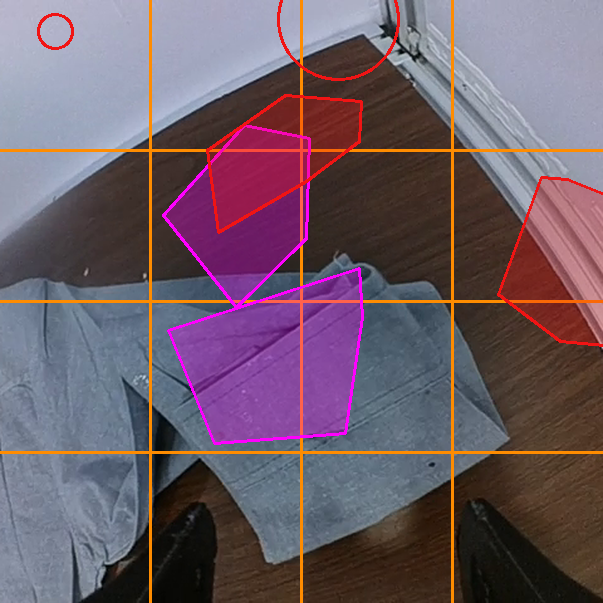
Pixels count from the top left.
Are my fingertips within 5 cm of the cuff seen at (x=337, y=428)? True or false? false
